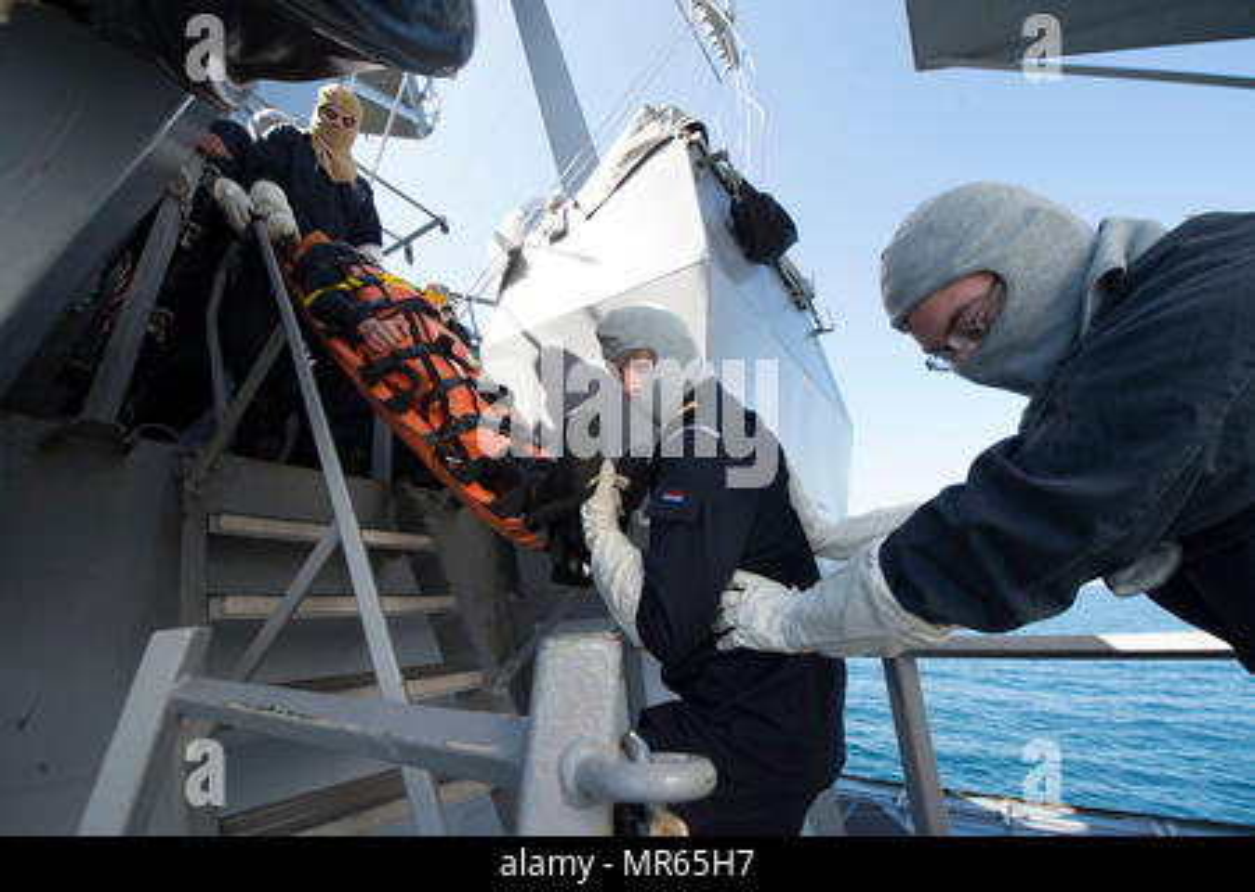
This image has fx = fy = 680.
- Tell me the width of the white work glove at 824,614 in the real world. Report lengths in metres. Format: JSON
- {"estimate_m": 0.12}
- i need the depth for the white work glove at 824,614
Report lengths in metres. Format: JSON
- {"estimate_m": 1.06}
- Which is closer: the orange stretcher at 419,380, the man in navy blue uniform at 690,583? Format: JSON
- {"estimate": "man in navy blue uniform"}
